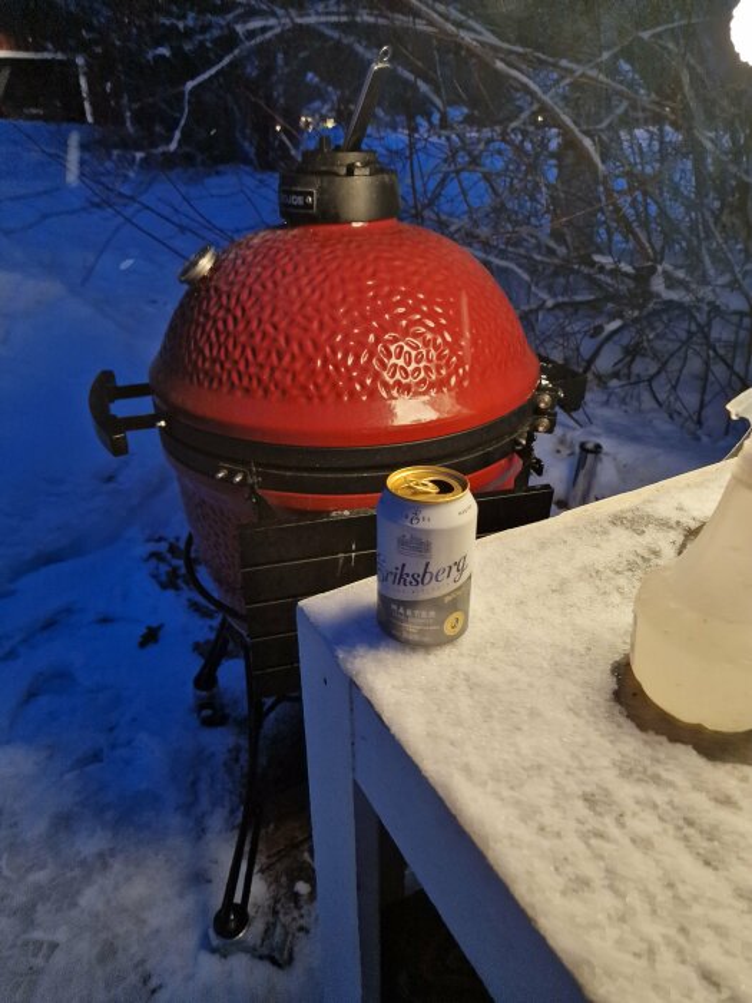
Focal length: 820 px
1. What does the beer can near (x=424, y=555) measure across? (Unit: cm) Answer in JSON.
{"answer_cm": 7}
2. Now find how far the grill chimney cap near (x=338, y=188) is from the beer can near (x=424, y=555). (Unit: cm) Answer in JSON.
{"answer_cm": 52}
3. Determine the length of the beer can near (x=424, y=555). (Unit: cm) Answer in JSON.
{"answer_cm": 14}
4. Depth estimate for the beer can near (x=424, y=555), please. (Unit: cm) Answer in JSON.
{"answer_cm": 62}
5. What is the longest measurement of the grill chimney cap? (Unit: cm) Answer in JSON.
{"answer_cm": 14}
